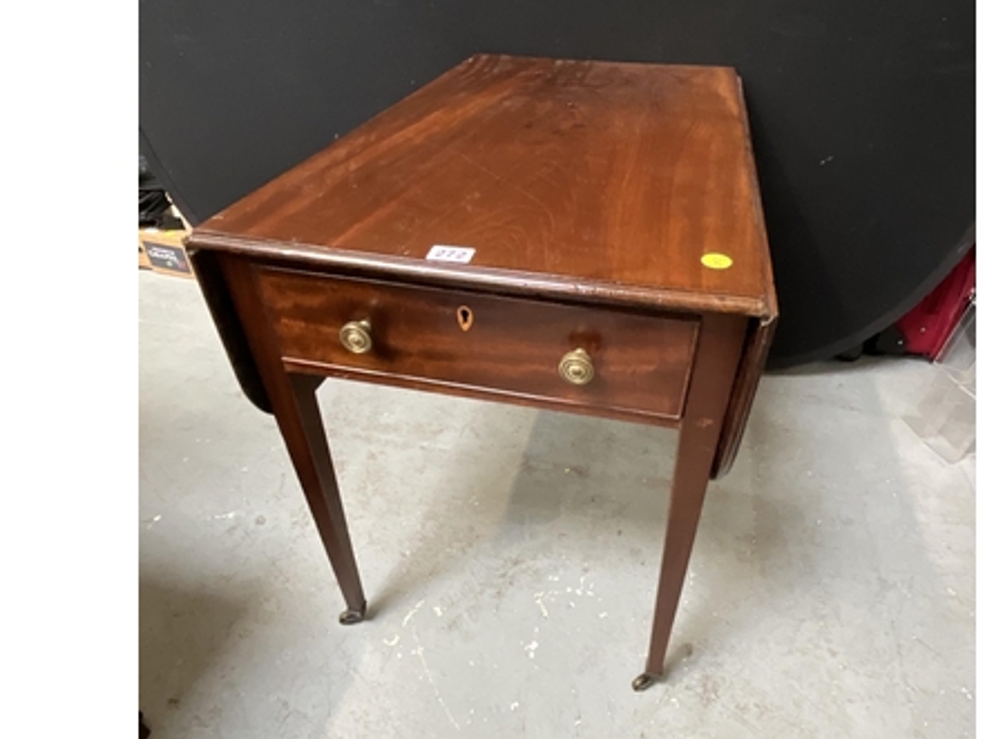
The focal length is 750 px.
The camera is separated from the drawer front by 77.2 centimetres.
Out of the spot at x=249, y=266 and the spot at x=336, y=670, the one further from the camera is the spot at x=336, y=670.
The distance from the camera to the spot at x=648, y=389 is 75.8 centimetres.
The real-world distance between the drawer front @ x=481, y=340 and the spot at x=249, y=266 is approximately 24.8 centimetres.
The straight-line distance between the spot at x=336, y=670 and the spot at x=648, y=389 is 71.6 centimetres.
From where the picture was taken, the spot at x=711, y=445 is about 78.2 centimetres away.
